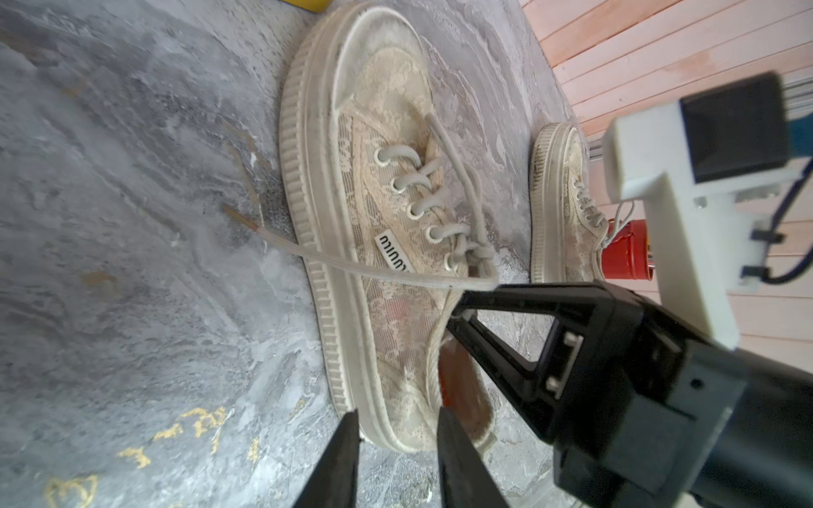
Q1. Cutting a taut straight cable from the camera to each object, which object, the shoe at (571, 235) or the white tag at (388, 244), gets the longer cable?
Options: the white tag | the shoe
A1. the shoe

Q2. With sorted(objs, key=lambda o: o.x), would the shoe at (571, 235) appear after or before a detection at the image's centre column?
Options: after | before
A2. after

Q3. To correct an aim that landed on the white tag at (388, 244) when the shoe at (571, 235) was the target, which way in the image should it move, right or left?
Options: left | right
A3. right

